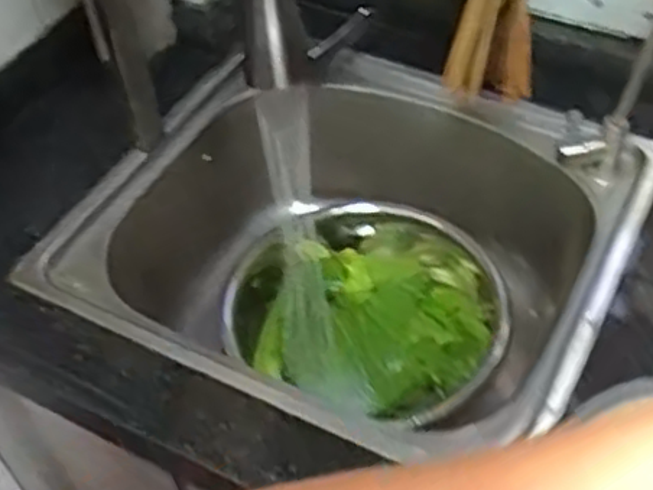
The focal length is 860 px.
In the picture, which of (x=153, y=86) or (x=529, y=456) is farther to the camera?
(x=153, y=86)

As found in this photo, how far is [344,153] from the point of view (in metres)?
0.95

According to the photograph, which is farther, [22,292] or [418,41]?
[418,41]

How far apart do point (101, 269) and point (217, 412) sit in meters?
0.19

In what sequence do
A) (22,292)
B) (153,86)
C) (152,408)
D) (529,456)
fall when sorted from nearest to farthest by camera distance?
(529,456)
(152,408)
(22,292)
(153,86)

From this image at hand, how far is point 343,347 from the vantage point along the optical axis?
810 mm

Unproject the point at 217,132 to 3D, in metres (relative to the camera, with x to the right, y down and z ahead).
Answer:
(-0.111, -0.115, 0.878)

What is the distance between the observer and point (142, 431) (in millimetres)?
630

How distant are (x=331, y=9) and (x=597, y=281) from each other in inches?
15.75

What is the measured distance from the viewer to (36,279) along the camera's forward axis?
737 millimetres

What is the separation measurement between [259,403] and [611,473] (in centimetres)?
44.2

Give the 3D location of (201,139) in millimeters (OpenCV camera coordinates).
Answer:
(-127, -107, 871)

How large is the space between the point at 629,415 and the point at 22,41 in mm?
815

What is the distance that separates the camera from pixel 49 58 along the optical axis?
88.3cm

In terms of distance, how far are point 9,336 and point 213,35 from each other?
393mm

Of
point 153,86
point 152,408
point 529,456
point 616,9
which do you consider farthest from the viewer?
point 153,86

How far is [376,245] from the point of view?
927 mm

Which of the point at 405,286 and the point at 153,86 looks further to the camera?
the point at 153,86

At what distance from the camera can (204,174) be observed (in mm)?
889

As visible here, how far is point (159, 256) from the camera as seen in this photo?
0.87 metres

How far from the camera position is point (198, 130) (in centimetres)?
87.1

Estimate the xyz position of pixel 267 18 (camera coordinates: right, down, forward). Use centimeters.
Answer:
(-4.0, -15.6, 59.1)

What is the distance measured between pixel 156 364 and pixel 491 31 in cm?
36.3
